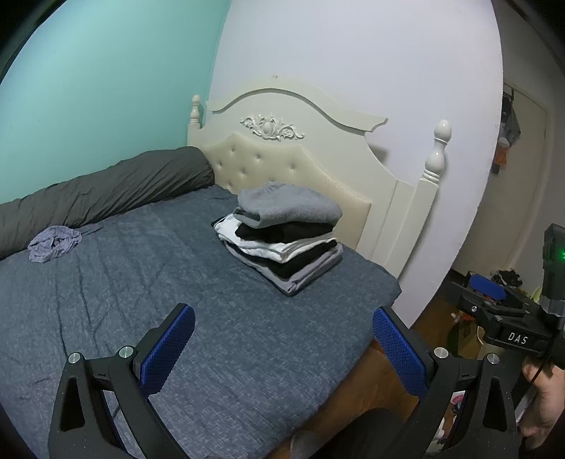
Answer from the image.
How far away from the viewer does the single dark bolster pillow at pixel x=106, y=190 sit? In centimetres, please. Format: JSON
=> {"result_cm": 76.0}
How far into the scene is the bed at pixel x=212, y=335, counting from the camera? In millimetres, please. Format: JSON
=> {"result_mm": 458}
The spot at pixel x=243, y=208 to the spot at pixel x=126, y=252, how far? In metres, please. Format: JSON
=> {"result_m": 0.493}
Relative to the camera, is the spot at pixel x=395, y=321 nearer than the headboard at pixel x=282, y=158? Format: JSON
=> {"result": true}
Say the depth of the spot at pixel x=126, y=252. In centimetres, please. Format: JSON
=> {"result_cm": 64.3}
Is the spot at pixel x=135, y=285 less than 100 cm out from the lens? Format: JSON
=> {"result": true}
